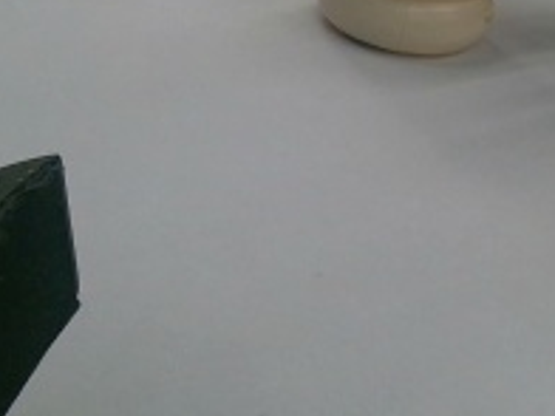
1. The surface at (256, 406) and the surface at (1, 389): which of them is farther from the lens?
The surface at (256, 406).
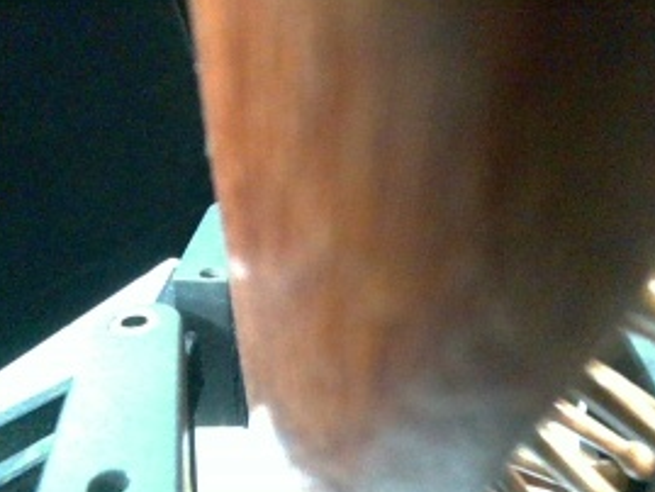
2. The surface at (10, 98) and the surface at (140, 252): which of them is farther from the lens?
The surface at (140, 252).
